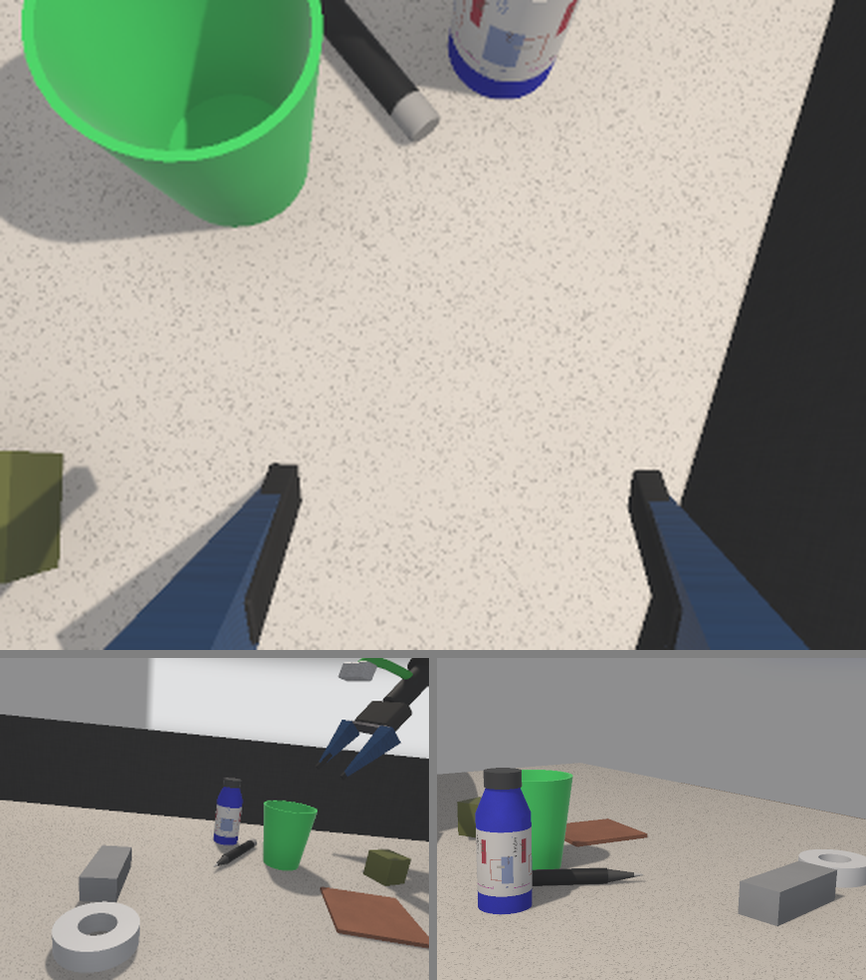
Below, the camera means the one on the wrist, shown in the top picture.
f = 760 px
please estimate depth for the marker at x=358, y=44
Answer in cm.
29.9 centimeters
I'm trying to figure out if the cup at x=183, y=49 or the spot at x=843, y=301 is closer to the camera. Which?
the cup at x=183, y=49
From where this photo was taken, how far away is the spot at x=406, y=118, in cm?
29.7 centimeters
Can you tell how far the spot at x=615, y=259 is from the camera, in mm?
306 millimeters
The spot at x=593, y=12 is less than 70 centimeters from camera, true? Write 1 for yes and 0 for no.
1
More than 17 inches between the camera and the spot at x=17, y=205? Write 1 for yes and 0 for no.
0
